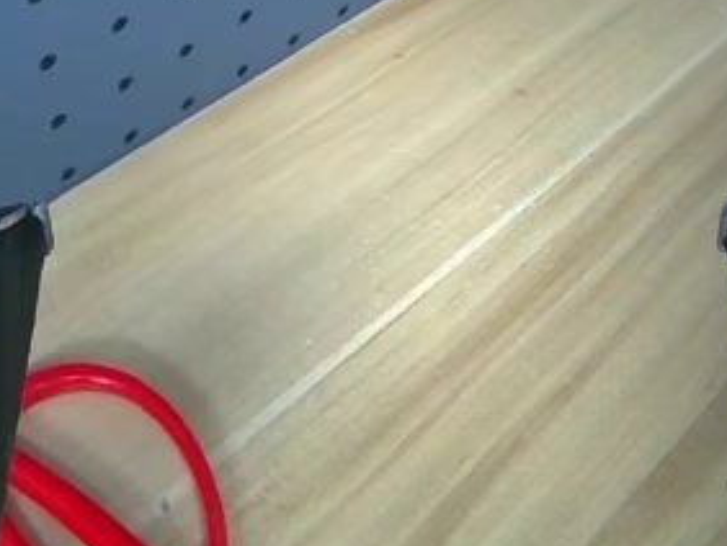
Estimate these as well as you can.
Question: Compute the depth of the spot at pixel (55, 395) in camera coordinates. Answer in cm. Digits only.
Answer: 27.6

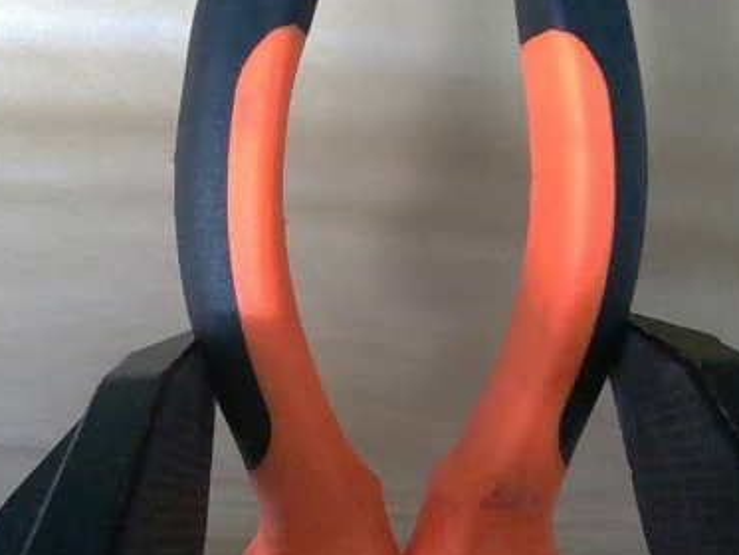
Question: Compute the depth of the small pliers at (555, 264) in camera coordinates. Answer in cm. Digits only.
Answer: 8.8

